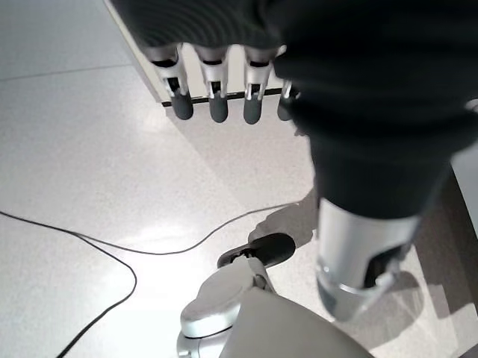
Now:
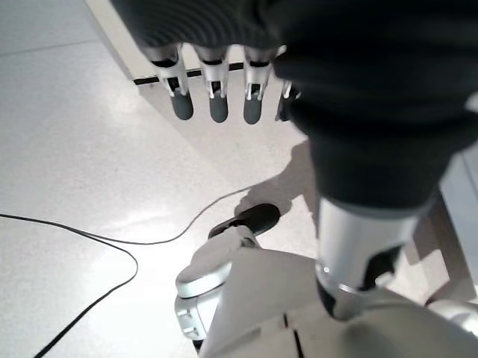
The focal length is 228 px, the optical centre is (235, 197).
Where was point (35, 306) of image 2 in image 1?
[44, 313]
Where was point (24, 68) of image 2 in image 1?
[65, 86]
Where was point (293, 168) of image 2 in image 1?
[312, 198]
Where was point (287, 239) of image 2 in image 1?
[301, 275]
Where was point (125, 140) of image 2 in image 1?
[148, 158]
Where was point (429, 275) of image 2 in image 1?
[459, 333]
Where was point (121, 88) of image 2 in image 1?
[150, 109]
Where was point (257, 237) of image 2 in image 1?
[268, 270]
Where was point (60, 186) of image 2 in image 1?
[82, 198]
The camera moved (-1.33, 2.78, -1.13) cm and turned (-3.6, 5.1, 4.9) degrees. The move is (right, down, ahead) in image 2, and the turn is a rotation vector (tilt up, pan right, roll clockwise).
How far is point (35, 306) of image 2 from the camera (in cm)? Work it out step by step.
Match in image 1: (44, 313)
Lens distortion: small
Without the rotation = (44, 313) rotated by (3.6, -5.1, -4.9) degrees = (25, 321)
Parallax in y = 321 - 306 = 15 px
Pixels from centre = 321 - 197 = 124 px
Depth = (focal length * move down - pixels from centre * move ahead) / parallax = (228 * 2.78 - 124 * (-1.13)) / 15 = (633.84 - (-140.12)) / 15 = 773.96 / 15 = 51.6 cm
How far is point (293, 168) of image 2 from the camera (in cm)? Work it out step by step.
Match in image 1: (312, 198)
Lens distortion: small
Without the rotation = (312, 198) rotated by (3.6, -5.1, -4.9) degrees = (289, 178)
Parallax in y = 178 - 168 = 10 px
Pixels from centre = 178 - 197 = -19 px
Depth = (focal length * move down - pixels from centre * move ahead) / parallax = (228 * 2.78 - (-19) * (-1.13)) / 10 = (633.84 - 21.47) / 10 = 612.37 / 10 = 61.2 cm
